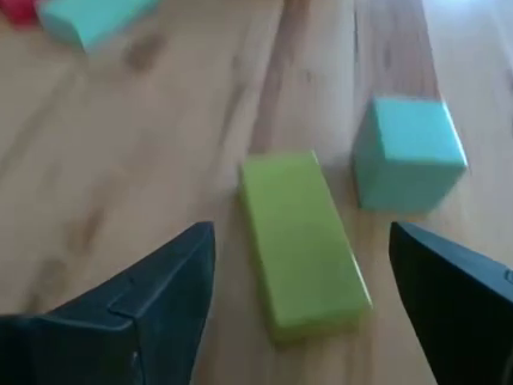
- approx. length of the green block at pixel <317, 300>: 6.1 centimeters.
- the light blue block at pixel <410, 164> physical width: 4.2 centimeters.
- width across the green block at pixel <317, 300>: 2.8 centimeters.
